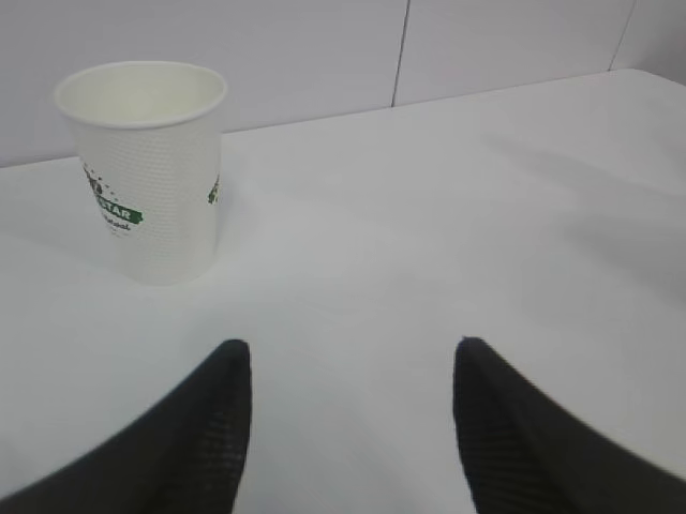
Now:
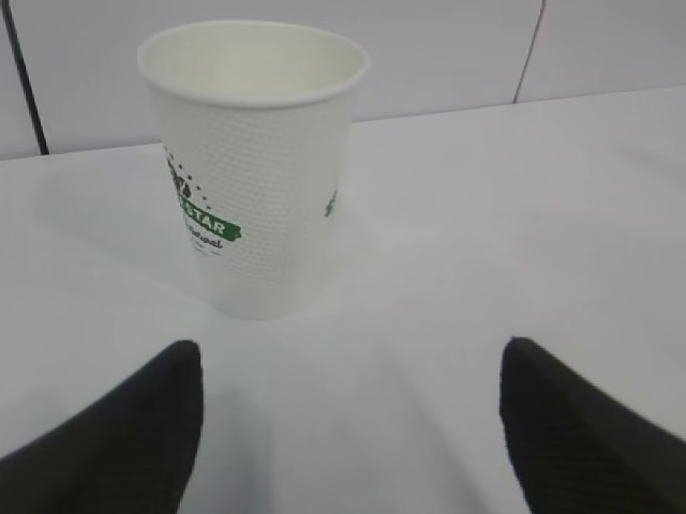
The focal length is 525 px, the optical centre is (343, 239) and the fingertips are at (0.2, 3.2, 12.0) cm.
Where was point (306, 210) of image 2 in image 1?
[190, 198]
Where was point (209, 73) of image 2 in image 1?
[111, 102]
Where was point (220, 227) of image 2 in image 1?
[126, 214]
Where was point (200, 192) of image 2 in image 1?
[109, 189]
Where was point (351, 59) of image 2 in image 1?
[214, 86]
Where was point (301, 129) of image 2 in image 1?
[177, 140]
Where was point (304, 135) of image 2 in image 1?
[180, 144]
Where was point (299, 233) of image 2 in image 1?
[189, 215]
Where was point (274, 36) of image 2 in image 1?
[159, 72]
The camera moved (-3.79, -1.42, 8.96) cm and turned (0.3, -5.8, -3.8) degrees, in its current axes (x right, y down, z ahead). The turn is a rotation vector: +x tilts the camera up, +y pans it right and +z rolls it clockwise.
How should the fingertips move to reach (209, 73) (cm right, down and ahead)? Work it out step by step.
Same point in image 1: (111, 102)
Lens distortion: small, but the point shifts too little to triangulate reliably
Depth ≈ 23.1 cm
Right of the camera = (x - centre x) × depth / focal length = (209 - 343) × 23.1 / 525 = -5.9 cm
Down from the camera = (y - centre y) × depth / focal length = (73 - 239) × 23.1 / 525 = -7.3 cm
From the fingertips = (right, down, depth) - fingertips = (-5.9, -7.3, 23.1) - (0.2, 3.2, 12.0) = (-6.1, -10.5, 11.1) cm
Would closing now pinch that exact spot? no
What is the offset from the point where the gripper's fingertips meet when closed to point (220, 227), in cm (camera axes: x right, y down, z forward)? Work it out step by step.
Same point in image 1: (126, 214)
Lens distortion: small, but the point shifts too little to triangulate reliably
Depth ≈ 20.9 cm
Right of the camera = (x - centre x) × depth / focal length = (220 - 343) × 20.9 / 525 = -4.9 cm
Down from the camera = (y - centre y) × depth / focal length = (227 - 239) × 20.9 / 525 = -0.5 cm
From the fingertips = (right, down, depth) - fingertips = (-4.9, -0.5, 20.9) - (0.2, 3.2, 12.0) = (-5.1, -3.7, 8.9) cm
Would closing now pinch that exact spot? no
